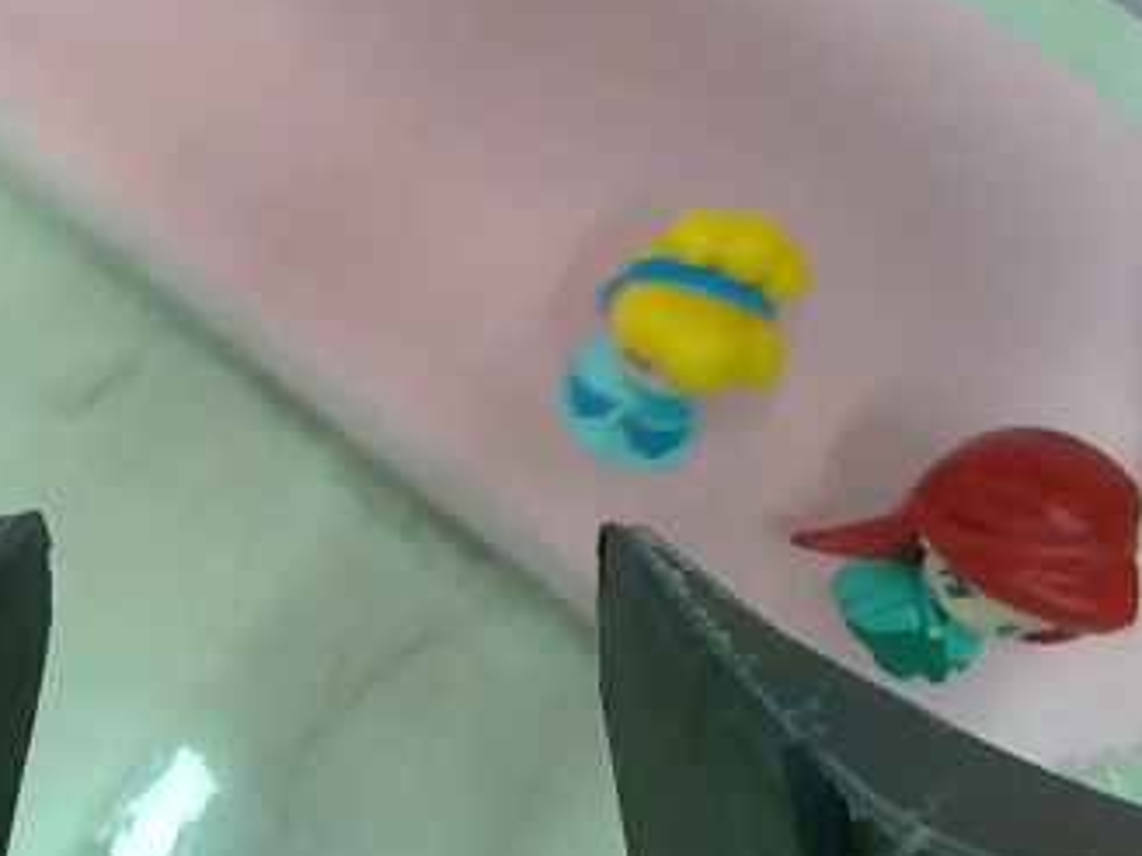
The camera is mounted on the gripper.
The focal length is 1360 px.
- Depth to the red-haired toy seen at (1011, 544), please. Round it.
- Estimated at 20 centimeters.
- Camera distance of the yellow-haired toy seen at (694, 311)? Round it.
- Roughly 21 centimeters.
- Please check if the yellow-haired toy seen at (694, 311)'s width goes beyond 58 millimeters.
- No
